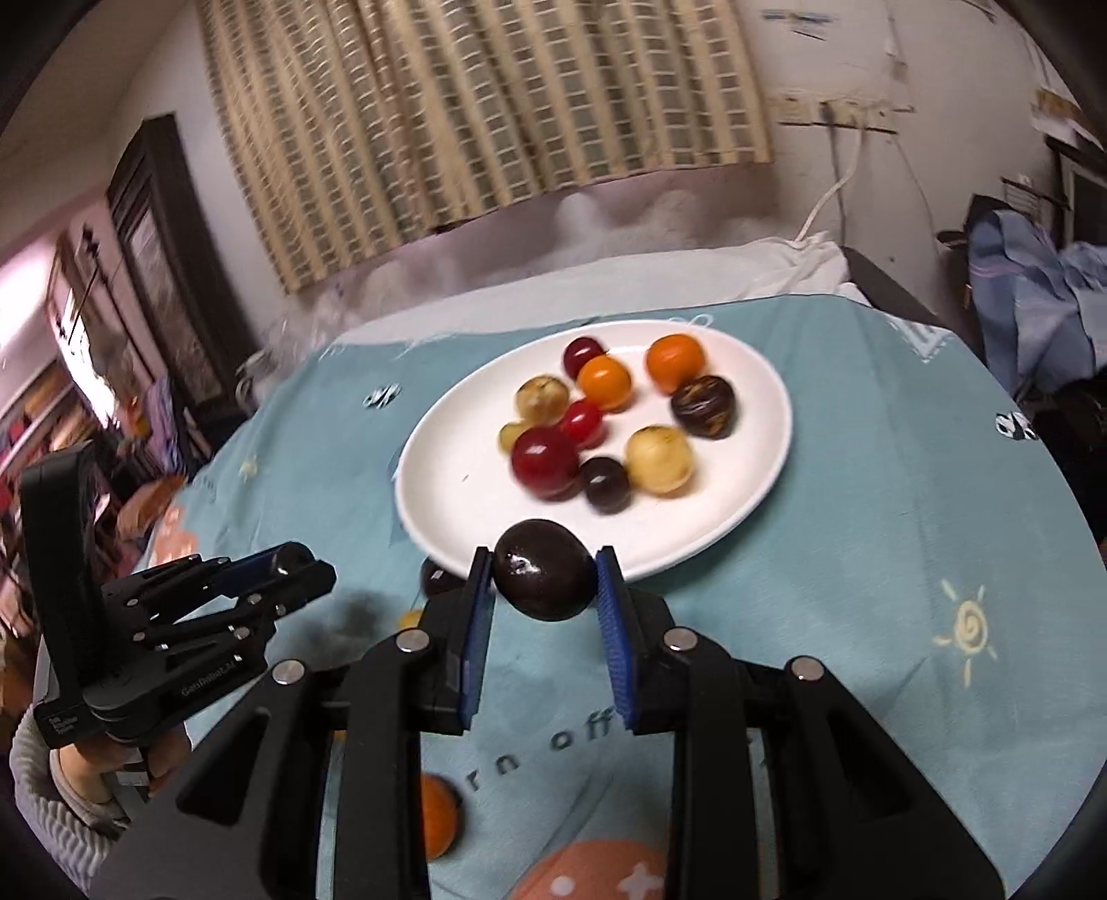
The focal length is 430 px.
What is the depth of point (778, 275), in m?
0.379
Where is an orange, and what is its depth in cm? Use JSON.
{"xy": [674, 357], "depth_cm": 27.9}
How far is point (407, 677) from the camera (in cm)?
6.6
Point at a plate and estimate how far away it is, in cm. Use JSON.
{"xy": [459, 495], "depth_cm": 28.2}
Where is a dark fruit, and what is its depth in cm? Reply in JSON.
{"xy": [544, 570], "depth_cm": 11.0}
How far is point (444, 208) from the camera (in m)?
0.861
